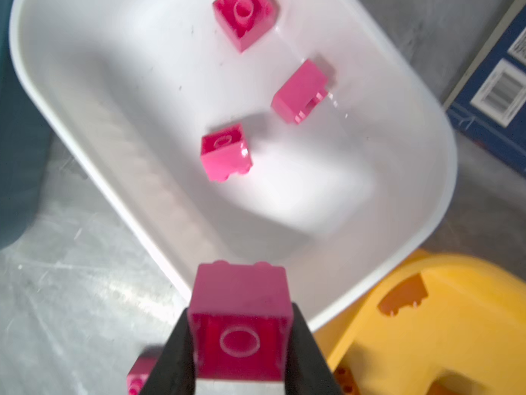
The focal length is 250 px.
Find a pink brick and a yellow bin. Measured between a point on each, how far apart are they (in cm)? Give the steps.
Pink brick: pixel (239, 308), depth ≈ 7.5 cm
Yellow bin: pixel (471, 332), depth ≈ 19.0 cm
Difference in the image plane ≈ 19.3 cm
Depth difference = 19.0 - 7.5 = 11.5 cm
Distance = sqrt(difference in the image plane^2 + depth difference^2) = sqrt(19.3^2 + 11.5^2) = 22.5 cm
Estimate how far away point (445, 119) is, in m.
0.132
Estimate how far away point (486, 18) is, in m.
0.186
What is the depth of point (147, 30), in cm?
19.9
